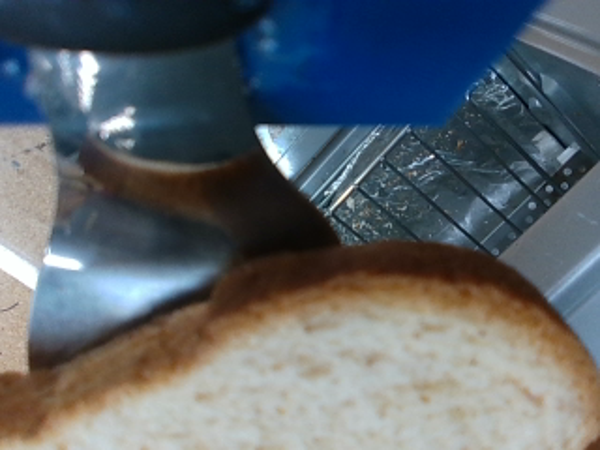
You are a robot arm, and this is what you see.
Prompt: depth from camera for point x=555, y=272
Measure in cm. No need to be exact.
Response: 17 centimeters.

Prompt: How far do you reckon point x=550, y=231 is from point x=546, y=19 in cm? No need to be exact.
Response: I'd say 10 centimeters.

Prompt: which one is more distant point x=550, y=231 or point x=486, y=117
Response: Point x=486, y=117 is more distant.

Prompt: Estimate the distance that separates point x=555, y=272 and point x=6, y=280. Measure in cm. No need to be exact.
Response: 37 centimeters or so.

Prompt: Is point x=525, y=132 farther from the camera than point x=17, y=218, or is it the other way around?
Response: It's point x=17, y=218.

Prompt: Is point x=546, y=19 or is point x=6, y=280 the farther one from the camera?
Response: Point x=6, y=280 is further.

